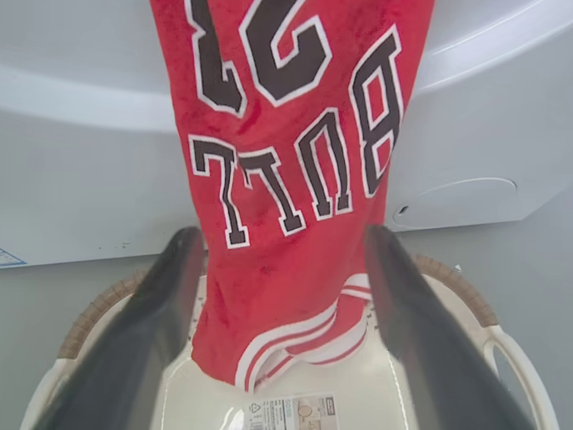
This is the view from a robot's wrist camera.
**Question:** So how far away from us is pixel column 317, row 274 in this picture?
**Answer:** 0.244 m.

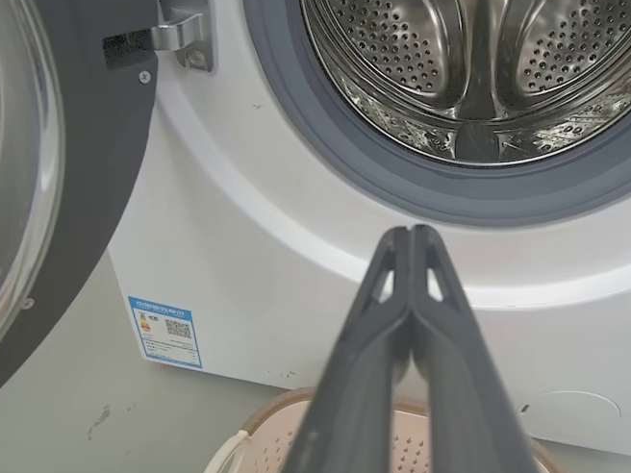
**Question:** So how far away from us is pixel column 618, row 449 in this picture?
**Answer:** 0.520 m.

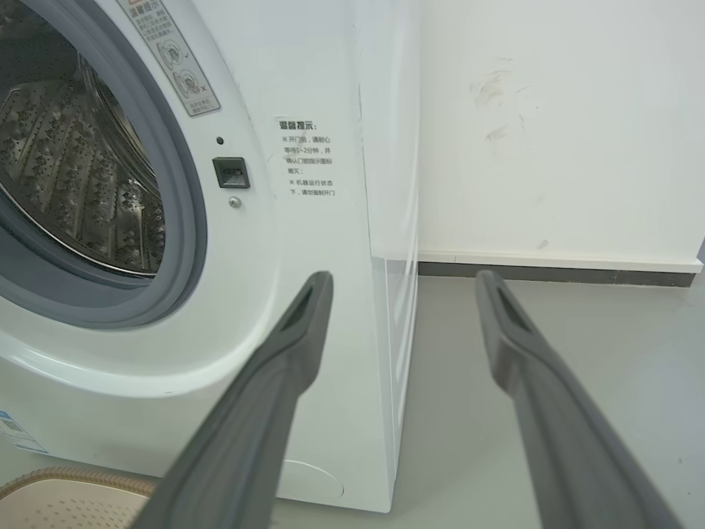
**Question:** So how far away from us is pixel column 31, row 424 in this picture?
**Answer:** 0.550 m.

